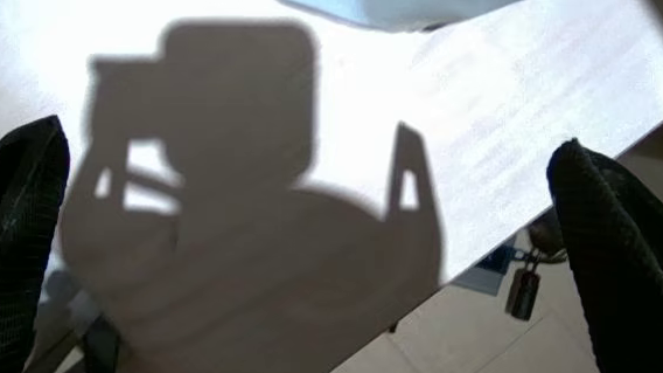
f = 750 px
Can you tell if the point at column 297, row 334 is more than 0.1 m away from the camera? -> Yes
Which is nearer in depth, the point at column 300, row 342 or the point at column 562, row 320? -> The point at column 300, row 342
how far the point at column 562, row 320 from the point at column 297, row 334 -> About 0.908 m
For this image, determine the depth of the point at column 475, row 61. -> About 0.250 m
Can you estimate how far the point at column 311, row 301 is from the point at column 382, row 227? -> About 0.034 m
